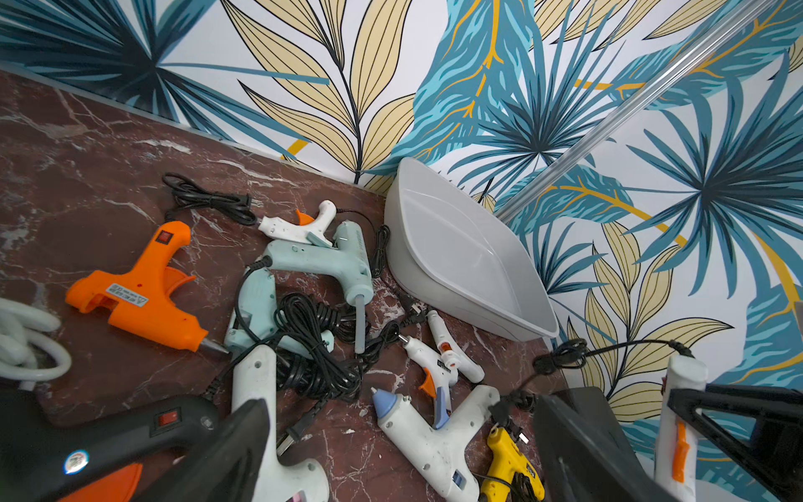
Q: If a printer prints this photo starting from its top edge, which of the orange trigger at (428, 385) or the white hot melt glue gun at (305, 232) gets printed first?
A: The white hot melt glue gun.
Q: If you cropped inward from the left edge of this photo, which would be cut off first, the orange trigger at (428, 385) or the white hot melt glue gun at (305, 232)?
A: The white hot melt glue gun.
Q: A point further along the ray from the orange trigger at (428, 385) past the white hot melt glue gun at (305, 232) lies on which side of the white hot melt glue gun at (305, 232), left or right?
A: Left.
